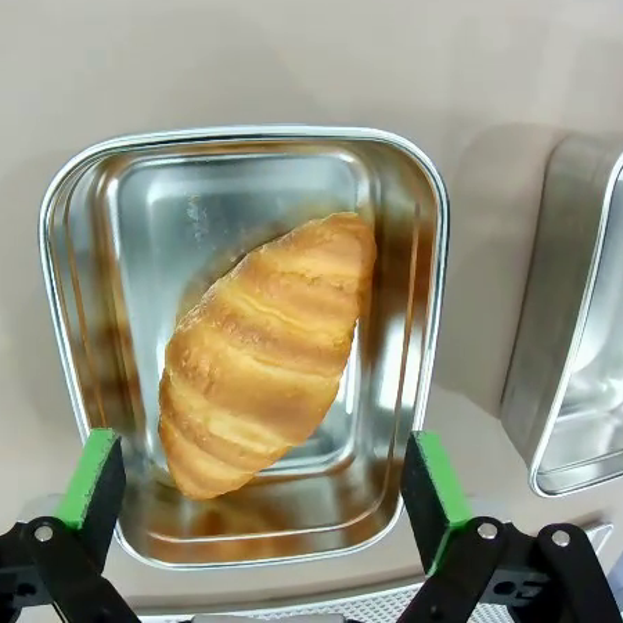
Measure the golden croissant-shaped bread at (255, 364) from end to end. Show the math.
Real size ≈ 12.2 cm
Endpoints: (166, 455), (374, 246)
Apparent size = √((374 − 166)² + (455 − 246)²) = 295 px
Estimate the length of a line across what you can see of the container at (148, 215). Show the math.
Real size ≈ 12.7 cm
Endpoints: (63, 358), (436, 330)
Apparent size = √((436 − 63)² + (358 − 330)²) = 374 px
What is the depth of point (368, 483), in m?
0.23
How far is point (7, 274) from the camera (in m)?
0.20
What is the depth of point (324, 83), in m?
0.18
